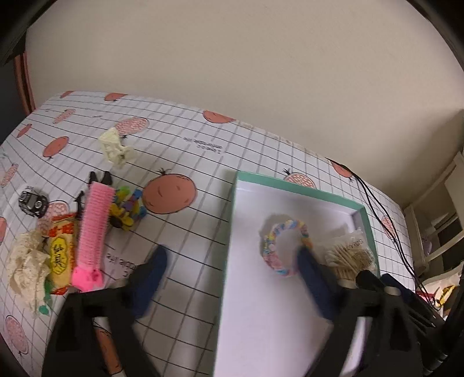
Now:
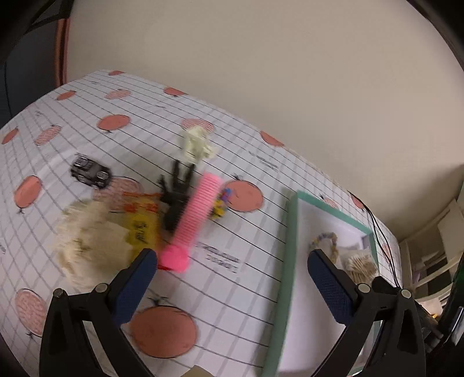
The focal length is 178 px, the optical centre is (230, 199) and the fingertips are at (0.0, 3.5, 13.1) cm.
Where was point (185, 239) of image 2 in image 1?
[84, 258]
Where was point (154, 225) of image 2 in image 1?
[69, 247]
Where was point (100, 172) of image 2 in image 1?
[37, 202]
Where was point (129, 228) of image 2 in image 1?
[50, 253]
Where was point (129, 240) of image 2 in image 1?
[50, 265]
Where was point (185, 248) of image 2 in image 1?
[85, 268]
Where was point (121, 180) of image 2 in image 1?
[55, 204]
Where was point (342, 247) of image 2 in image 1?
[320, 234]
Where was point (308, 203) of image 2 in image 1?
[258, 184]
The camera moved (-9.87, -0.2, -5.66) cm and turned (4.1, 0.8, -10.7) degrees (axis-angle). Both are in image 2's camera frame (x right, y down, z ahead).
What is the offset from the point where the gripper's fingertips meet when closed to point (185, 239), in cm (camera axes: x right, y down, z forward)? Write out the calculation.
Same point in image 1: (84, 258)
Lens distortion: too large to triangulate
Depth by eye ≈ 16.4 cm
Right of the camera ≈ -4.4 cm
Down from the camera ≈ 3.8 cm
Offset = (right, down, depth) - fingertips = (-4.4, 3.8, 16.4) - (0.0, 3.5, 13.1) = (-4.4, 0.3, 3.3) cm
Would the fingertips close on that exact spot? no
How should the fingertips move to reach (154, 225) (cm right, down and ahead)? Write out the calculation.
Same point in image 1: (69, 247)
Lens distortion: too large to triangulate
Depth by eye ≈ 17.4 cm
Right of the camera ≈ -8.0 cm
Down from the camera ≈ 2.8 cm
Offset = (right, down, depth) - fingertips = (-8.0, 2.8, 17.4) - (0.0, 3.5, 13.1) = (-8.0, -0.7, 4.3) cm
Would the fingertips close on that exact spot? no
